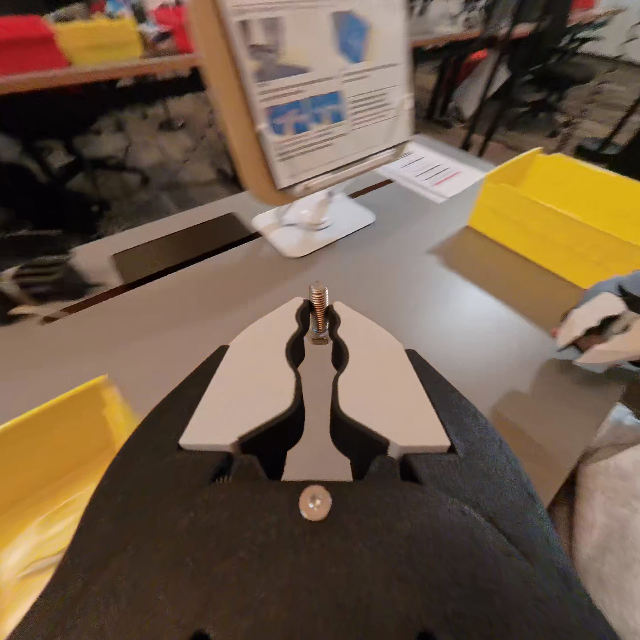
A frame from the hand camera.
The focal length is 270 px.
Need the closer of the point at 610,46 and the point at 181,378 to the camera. the point at 181,378
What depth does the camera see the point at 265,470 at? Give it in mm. 290 mm
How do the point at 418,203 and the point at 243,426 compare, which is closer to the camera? the point at 243,426
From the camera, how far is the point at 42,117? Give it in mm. 1299 mm
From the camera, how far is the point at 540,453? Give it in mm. 313 mm
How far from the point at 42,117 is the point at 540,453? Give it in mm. 2195 mm
